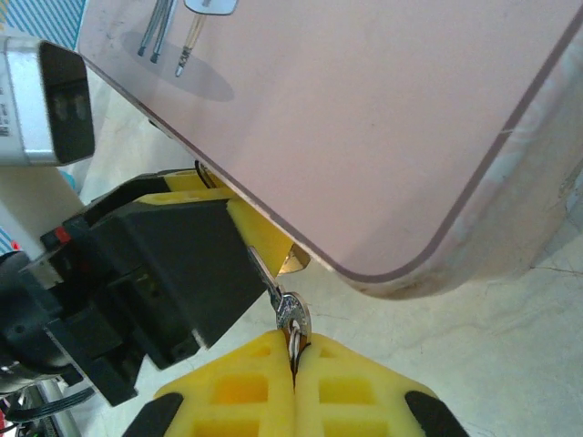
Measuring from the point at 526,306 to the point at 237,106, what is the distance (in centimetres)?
11.4

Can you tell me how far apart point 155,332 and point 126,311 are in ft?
0.045

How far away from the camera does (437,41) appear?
6.1cm

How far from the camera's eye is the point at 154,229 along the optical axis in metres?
0.118

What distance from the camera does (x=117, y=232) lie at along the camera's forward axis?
0.118m

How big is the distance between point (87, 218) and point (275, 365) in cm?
9.4

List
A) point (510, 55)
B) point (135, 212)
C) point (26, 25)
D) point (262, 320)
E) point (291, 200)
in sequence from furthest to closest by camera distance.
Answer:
point (26, 25) → point (262, 320) → point (135, 212) → point (291, 200) → point (510, 55)

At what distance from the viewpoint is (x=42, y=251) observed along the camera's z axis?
5.14 inches

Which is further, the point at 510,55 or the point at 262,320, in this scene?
the point at 262,320

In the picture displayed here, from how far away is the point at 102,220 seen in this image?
0.122 meters

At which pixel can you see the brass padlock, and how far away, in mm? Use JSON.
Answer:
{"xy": [294, 262], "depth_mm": 182}

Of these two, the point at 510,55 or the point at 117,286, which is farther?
the point at 117,286

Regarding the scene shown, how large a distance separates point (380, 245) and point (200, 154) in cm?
6.6

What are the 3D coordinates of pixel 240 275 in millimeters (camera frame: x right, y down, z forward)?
(-17, 20, 131)

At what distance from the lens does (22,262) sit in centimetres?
14.2

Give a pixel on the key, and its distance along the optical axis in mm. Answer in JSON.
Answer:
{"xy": [292, 318], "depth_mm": 94}

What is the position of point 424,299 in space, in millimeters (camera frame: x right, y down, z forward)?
(55, 32, 143)

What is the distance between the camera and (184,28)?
12.4cm

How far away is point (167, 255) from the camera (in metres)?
0.121
